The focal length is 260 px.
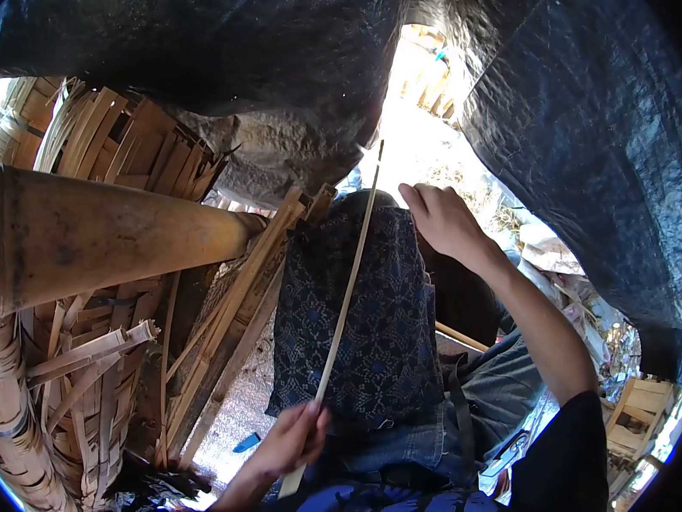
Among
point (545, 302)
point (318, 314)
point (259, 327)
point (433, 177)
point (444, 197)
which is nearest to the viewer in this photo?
point (545, 302)

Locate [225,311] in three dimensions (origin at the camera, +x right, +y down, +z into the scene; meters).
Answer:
(-0.212, 0.105, 0.443)

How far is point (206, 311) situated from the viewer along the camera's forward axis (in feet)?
1.54

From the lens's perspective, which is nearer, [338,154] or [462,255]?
[462,255]

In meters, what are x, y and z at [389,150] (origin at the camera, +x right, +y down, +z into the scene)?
(0.203, -0.432, 1.001)

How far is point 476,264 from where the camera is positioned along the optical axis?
0.28 meters

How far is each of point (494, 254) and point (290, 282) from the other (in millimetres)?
277

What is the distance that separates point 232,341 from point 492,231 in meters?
1.09

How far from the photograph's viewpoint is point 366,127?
0.40 metres

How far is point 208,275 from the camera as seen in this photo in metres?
0.49

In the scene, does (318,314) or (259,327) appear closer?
(318,314)

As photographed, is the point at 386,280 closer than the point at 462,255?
No

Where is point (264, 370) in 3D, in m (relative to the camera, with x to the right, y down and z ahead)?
(-0.149, 0.228, 0.470)

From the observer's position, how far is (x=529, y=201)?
52.3cm

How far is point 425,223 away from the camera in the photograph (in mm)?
311

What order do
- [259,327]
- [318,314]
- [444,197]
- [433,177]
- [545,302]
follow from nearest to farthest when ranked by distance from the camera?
[545,302] < [444,197] < [318,314] < [259,327] < [433,177]

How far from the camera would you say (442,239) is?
0.987 ft

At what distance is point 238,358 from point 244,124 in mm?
522

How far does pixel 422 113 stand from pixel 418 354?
41.37 inches

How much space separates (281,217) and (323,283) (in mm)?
143

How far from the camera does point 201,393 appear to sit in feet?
1.48

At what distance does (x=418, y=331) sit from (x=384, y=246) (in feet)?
0.45

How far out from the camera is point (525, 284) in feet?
0.81
